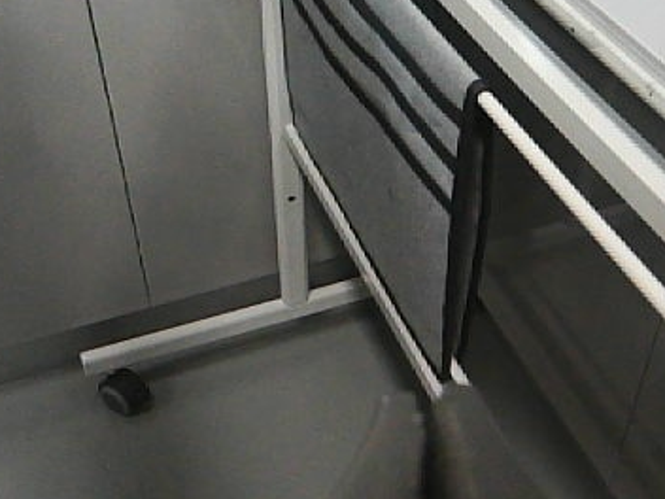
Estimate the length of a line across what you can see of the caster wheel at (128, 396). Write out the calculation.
Real span ~ 6.6 cm
Endpoints: (107, 376), (142, 410)
Apparent span = sqrt((142 - 107)**2 + (410 - 376)**2) = 49 px
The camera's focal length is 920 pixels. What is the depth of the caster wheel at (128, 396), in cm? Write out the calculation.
Distance = focal length * real span / apparent span = 920 * 6.6 / 49 = 123.9 cm
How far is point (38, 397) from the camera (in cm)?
128.2
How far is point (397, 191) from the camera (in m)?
0.75
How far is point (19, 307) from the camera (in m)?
1.16
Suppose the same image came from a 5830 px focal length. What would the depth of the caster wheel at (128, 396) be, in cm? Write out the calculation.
Distance = focal length * real span / apparent span = 5830 * 6.6 / 49 = 785.3 cm
